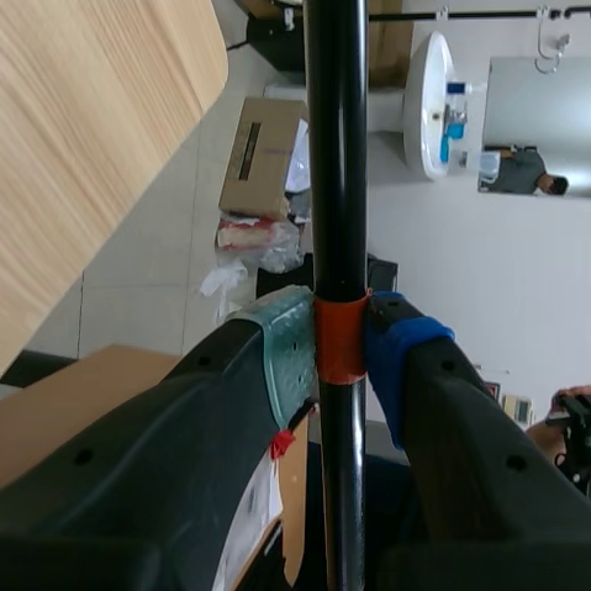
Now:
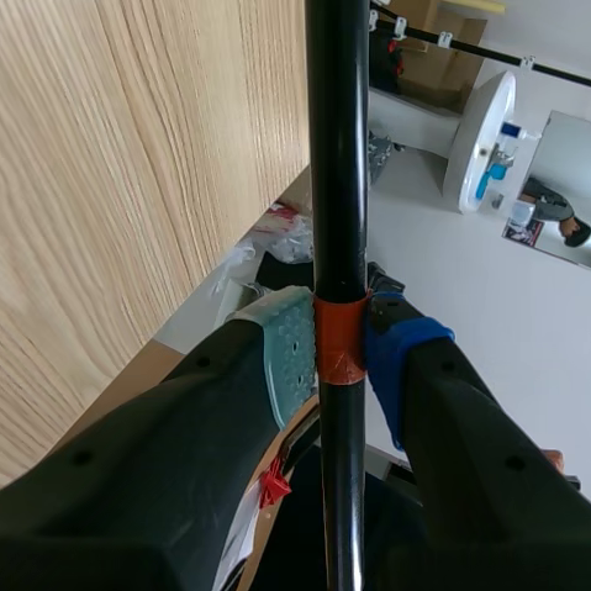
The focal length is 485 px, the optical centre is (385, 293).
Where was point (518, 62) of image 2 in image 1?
[434, 15]
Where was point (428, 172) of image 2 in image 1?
[390, 150]
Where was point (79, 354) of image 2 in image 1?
[10, 282]
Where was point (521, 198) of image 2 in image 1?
[486, 149]
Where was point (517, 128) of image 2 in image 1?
[462, 85]
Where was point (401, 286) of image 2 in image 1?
[393, 266]
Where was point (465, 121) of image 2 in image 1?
[408, 91]
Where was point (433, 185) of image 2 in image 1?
[398, 162]
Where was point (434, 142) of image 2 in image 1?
[386, 120]
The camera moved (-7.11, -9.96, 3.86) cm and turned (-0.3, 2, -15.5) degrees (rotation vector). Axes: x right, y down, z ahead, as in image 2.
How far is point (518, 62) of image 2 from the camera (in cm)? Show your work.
Same point in image 1: (434, 15)
Lens distortion: small
Corrected for the turn = (434, 15) rotated by (0.3, -2, 15.5) degrees = (490, 34)
Parallax in x = 490 - 518 = -28 px
Pixels from centre = 490 - 385 = 105 px
Depth = (focal length · move right - pixels from centre · move ahead) / parallax = (485 · (-7.11) - 105 · 3.86) / (-28) = (-3448.35 - 405.3) / (-28) = -3853.65 / (-28) = 137.6 cm
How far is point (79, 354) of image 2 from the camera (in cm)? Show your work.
Same point in image 1: (10, 282)
Lens distortion: too large to triangulate
Depth ≈ 23.7 cm
